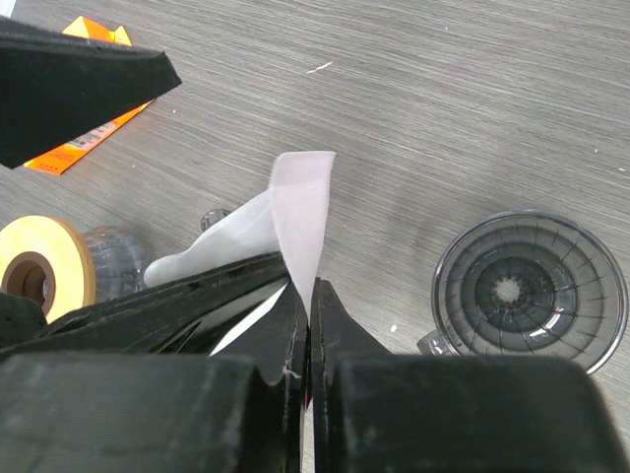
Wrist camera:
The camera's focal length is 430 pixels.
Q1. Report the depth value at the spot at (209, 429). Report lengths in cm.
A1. approximately 3.1 centimeters

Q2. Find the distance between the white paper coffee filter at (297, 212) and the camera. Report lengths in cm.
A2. approximately 14.5 centimeters

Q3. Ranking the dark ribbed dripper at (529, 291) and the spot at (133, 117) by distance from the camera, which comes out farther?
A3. the spot at (133, 117)

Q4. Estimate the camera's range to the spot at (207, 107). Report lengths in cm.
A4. approximately 42.7 centimeters

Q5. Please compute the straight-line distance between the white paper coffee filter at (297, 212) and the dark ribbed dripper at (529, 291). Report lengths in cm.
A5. approximately 24.0 centimeters

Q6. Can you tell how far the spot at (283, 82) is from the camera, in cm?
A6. approximately 40.1 centimeters

